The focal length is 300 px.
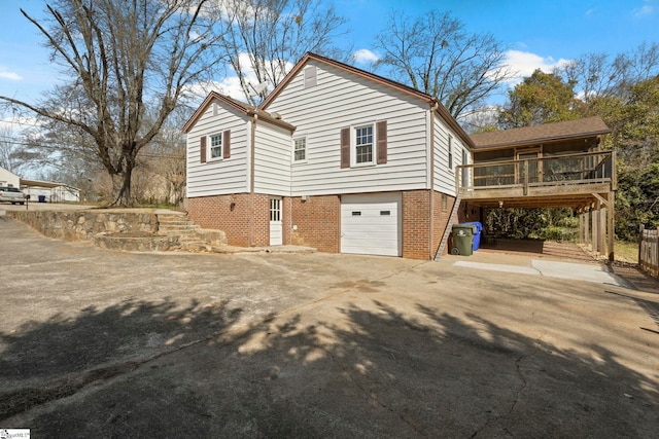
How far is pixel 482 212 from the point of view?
19328 millimetres

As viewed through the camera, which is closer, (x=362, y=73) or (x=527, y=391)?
(x=527, y=391)

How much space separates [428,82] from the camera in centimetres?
2639

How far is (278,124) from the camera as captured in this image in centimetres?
1319

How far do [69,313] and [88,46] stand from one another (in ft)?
59.0

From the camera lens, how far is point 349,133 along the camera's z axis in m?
12.3

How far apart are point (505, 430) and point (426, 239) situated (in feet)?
29.0

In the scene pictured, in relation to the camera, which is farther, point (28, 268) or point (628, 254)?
point (628, 254)

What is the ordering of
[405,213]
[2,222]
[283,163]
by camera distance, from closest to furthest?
[405,213] → [283,163] → [2,222]

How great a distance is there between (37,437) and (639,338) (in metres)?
6.32

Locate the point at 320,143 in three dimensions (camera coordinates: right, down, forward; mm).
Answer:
(-376, -3270, 13086)

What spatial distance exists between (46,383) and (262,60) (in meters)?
28.5

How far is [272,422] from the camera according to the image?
85.3 inches

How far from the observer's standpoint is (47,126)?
16.7 metres

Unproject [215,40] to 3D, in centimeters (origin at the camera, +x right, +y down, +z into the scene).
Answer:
(-745, -1172, 1995)

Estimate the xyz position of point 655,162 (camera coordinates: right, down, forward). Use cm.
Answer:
(2031, -353, 1900)

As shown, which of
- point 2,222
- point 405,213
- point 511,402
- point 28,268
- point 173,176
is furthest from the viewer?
point 173,176

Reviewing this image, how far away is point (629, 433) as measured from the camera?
2168 mm

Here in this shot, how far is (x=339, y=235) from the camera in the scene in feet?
41.3

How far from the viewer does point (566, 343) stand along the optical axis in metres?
3.78

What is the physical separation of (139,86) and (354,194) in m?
14.2

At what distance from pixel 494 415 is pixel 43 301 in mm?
6380

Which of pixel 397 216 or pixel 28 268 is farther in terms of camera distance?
pixel 397 216
